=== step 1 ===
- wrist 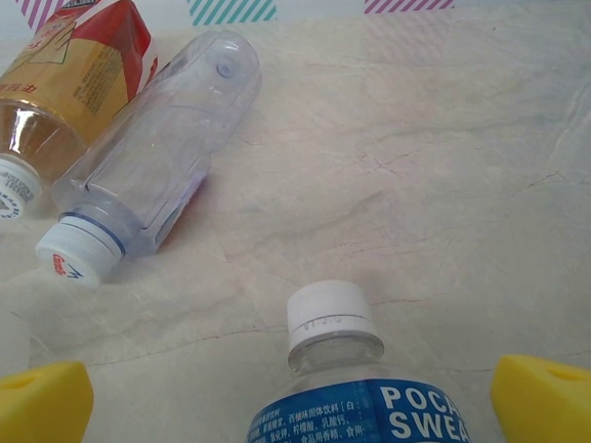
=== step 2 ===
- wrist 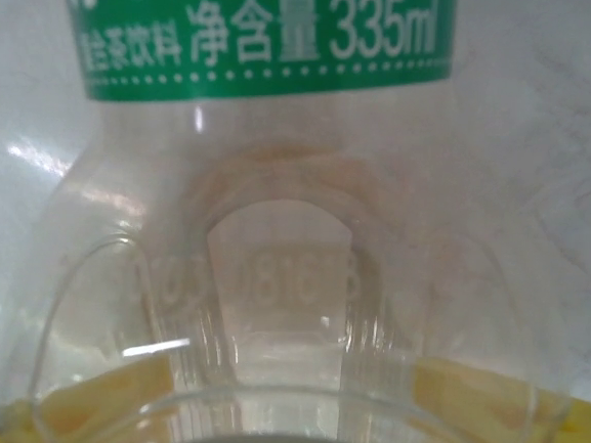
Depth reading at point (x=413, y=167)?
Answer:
8.0 cm.
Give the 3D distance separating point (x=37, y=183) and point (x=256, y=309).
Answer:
5.4 cm.
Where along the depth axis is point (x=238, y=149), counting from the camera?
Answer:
7.8 cm.
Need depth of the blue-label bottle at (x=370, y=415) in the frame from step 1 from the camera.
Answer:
9.6 cm.
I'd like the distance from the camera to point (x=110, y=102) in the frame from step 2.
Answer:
7.5 cm.
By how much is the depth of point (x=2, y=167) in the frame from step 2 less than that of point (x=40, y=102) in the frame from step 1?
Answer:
12.9 cm.
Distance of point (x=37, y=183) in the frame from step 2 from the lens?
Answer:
8.2 cm.
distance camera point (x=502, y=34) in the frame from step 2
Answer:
7.2 cm.
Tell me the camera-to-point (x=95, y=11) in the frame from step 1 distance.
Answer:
26.7 cm.
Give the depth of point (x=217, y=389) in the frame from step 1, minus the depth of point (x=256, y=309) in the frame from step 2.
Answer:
7.0 cm.
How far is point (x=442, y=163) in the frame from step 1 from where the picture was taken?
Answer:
24.4 cm.
